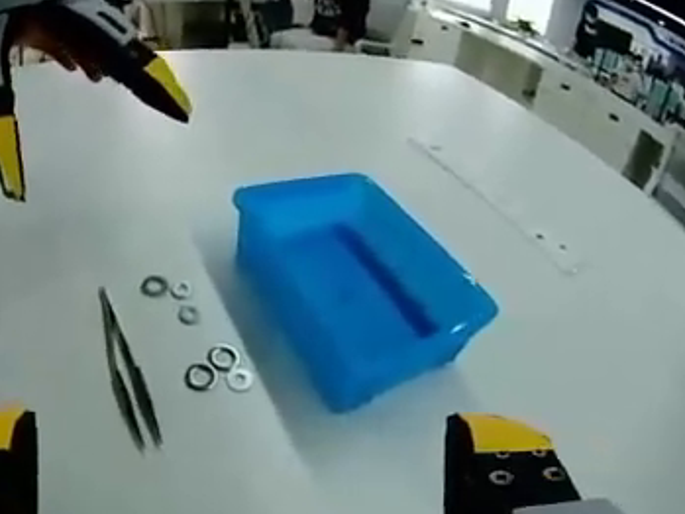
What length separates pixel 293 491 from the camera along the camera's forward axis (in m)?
0.190

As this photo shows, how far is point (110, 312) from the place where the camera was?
0.238 metres

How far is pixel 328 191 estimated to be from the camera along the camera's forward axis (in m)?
0.333

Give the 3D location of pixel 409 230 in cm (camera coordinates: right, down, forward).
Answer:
(5.1, -1.9, 31.2)

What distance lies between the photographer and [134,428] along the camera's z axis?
0.188 m

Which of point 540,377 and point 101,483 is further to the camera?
point 540,377

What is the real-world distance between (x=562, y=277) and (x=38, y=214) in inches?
20.35

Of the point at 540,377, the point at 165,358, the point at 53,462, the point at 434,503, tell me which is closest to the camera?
the point at 53,462

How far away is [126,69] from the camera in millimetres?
217

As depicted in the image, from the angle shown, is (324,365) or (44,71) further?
(44,71)

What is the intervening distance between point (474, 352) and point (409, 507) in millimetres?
134

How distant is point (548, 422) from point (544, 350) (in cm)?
7.2

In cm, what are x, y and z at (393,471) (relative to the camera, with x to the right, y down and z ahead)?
(3.4, 12.0, 21.3)

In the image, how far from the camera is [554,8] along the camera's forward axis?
4803mm

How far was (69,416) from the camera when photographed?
0.177 meters

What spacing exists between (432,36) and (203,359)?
11.541ft

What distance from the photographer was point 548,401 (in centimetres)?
27.9

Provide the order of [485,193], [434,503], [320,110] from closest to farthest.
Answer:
1. [434,503]
2. [485,193]
3. [320,110]

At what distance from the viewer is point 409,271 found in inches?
12.49

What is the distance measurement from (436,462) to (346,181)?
0.224 metres

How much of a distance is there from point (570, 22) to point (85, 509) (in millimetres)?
6916

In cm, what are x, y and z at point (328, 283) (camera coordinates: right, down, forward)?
(-1.0, 2.0, 31.1)

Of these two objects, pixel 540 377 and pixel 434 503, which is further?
pixel 540 377
